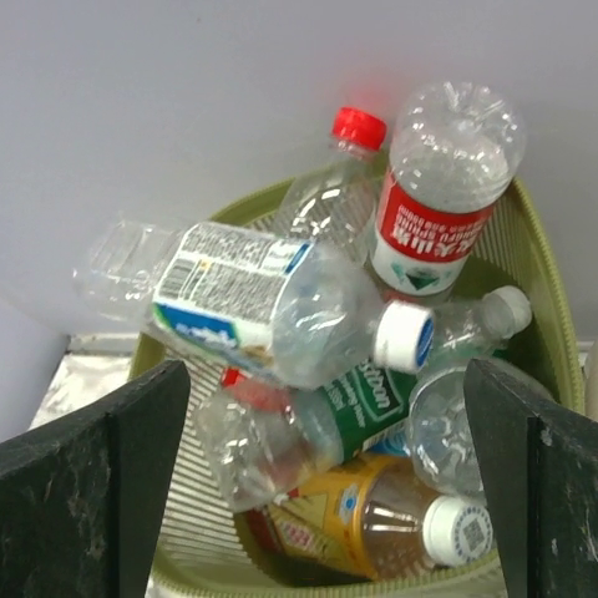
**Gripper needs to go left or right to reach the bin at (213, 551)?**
left

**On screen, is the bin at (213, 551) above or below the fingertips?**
below

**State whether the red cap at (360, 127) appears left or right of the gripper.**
right

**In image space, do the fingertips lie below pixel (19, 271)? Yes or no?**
yes

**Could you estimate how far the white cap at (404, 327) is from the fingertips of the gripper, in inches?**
around 3.8in

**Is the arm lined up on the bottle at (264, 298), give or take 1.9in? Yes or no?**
no

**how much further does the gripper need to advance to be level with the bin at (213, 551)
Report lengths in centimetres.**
around 0.6cm

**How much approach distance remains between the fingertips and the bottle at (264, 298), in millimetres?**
around 75mm

